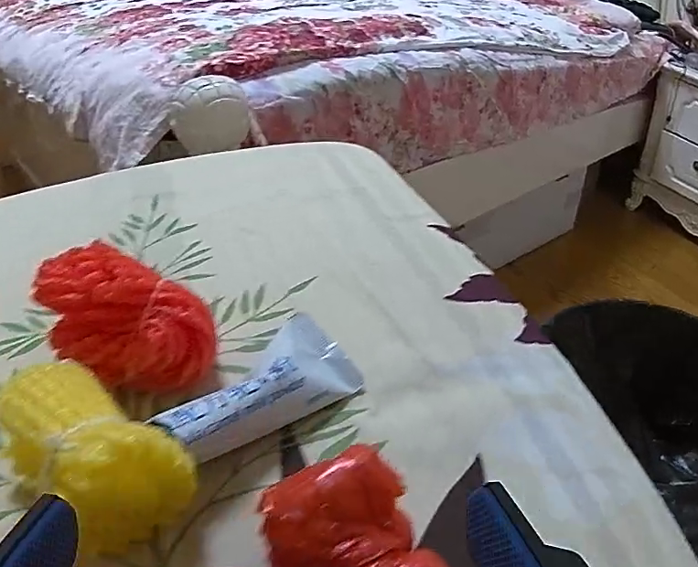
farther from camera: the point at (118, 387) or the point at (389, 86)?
point at (389, 86)
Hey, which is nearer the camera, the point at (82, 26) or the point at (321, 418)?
point at (321, 418)
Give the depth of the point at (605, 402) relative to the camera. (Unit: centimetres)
43.2
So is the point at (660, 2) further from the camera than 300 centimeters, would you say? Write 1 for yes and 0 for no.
0
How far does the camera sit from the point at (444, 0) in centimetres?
134.0
